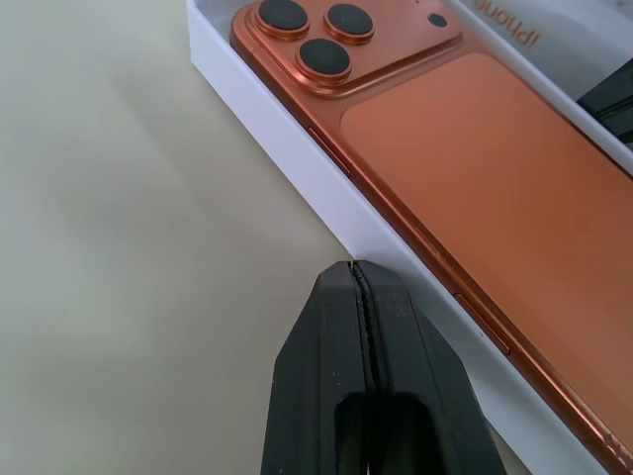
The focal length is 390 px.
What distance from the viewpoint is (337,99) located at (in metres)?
0.100

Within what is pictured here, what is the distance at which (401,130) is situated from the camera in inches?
3.93

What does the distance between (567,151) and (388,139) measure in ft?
0.174

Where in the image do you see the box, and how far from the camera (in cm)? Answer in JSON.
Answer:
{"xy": [326, 204], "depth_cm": 10.0}

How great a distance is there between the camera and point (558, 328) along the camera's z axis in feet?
0.268

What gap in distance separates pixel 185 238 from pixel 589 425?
0.318 feet

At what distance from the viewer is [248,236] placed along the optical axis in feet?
0.342

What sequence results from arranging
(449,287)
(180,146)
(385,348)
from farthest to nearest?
1. (180,146)
2. (449,287)
3. (385,348)

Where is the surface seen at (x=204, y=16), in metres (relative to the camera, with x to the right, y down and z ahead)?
(-0.032, -0.063, 0.109)

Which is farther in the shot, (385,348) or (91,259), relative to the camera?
(91,259)

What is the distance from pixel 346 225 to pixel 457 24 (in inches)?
2.92

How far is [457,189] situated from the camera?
0.309 ft

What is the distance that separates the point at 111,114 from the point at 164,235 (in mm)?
43

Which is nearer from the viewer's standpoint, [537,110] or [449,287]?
[449,287]

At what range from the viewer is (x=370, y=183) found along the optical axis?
91mm

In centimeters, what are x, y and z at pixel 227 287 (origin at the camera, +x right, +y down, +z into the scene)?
(-2.2, 1.2, 9.8)

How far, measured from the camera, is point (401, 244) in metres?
0.088

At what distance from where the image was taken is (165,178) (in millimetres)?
108
